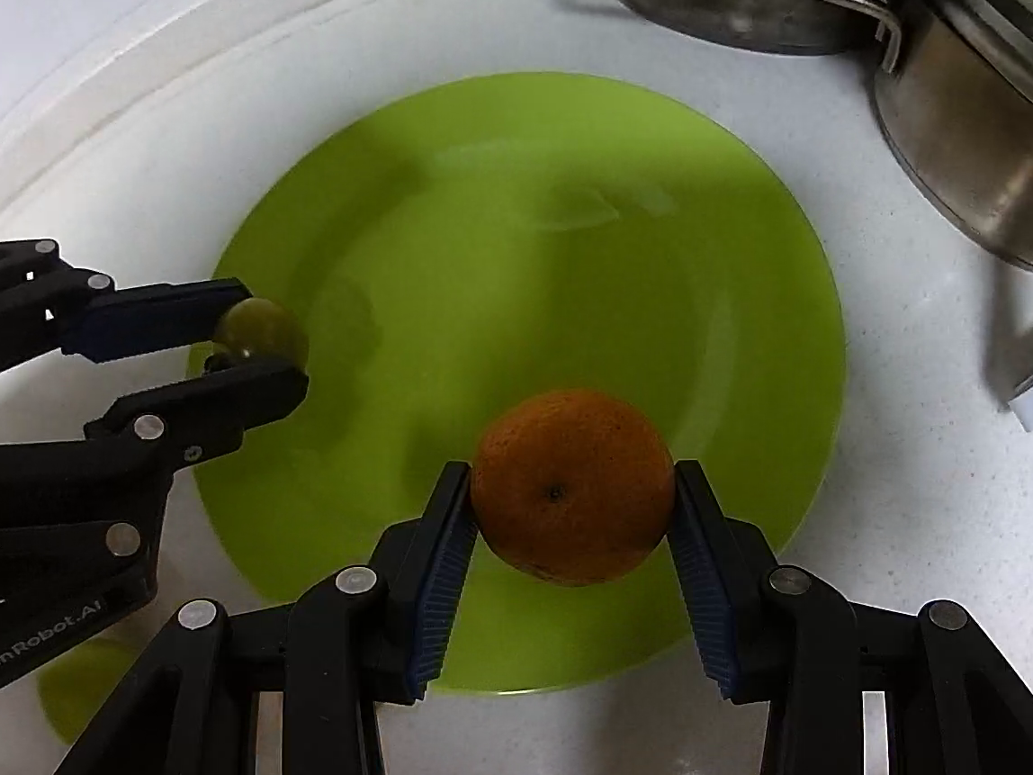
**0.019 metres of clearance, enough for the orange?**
no

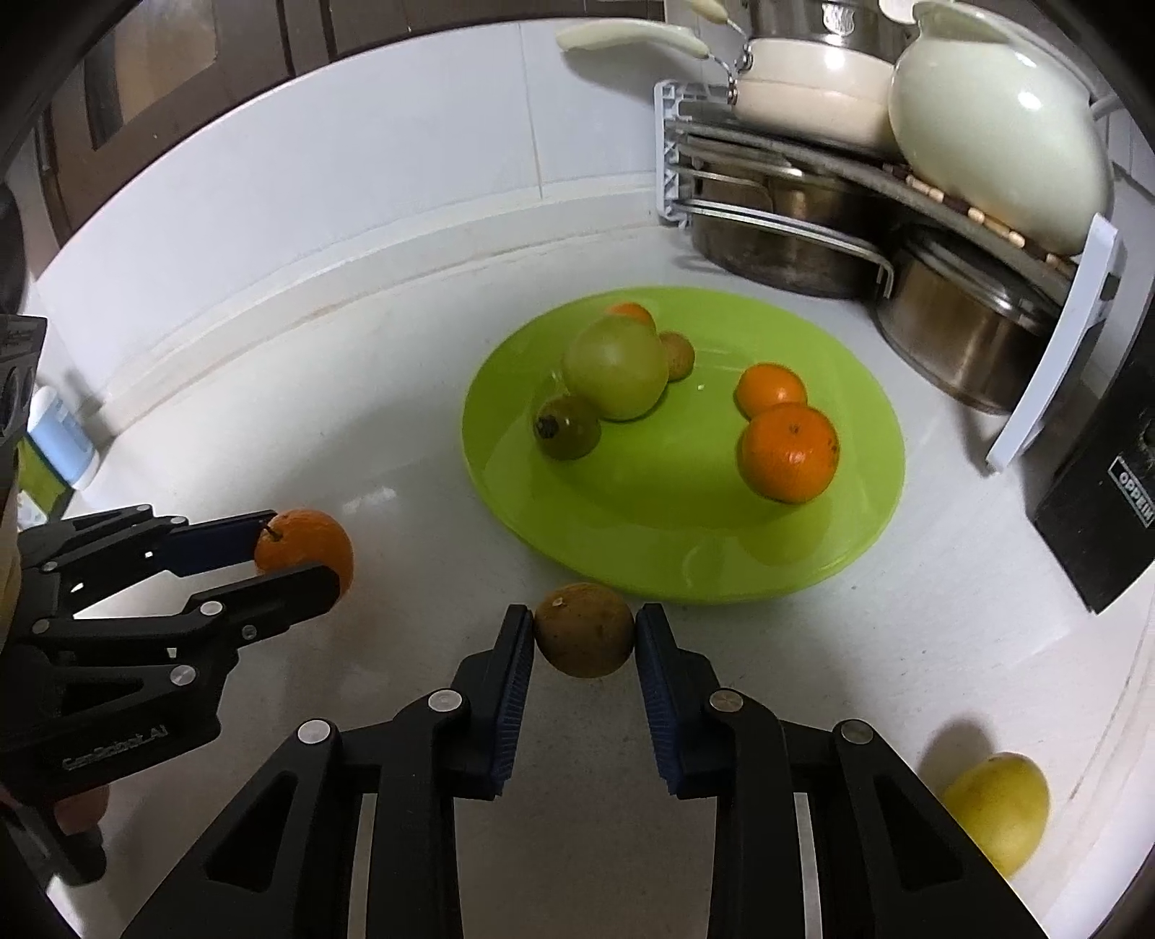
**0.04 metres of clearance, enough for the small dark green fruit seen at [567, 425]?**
yes

